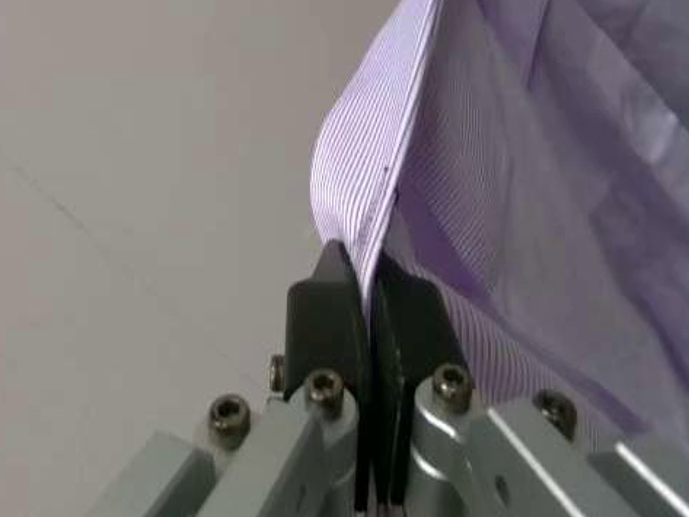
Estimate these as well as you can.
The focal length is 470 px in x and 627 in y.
| distance camera to pixel <198, 342> | 58.2 centimetres |
| depth to pixel <143, 5> | 60.0 centimetres |
| viewer distance to pixel <67, 141> | 53.0 centimetres |
